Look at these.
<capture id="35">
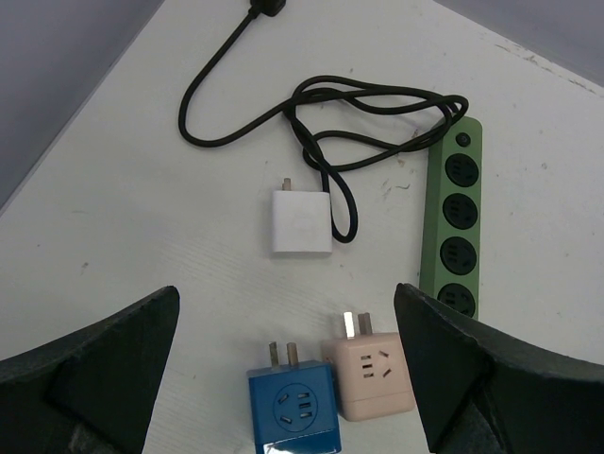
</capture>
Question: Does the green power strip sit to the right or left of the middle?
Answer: Right.

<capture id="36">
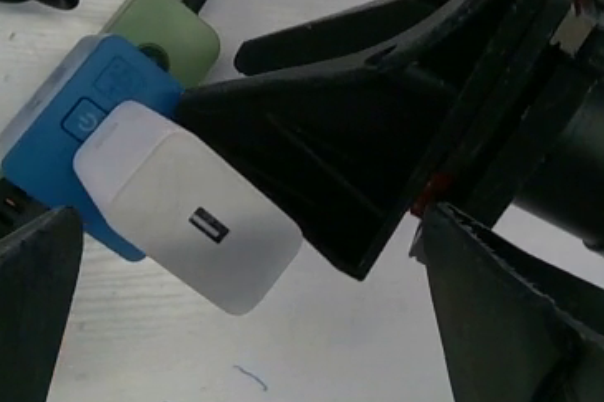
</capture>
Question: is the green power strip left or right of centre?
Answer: Left.

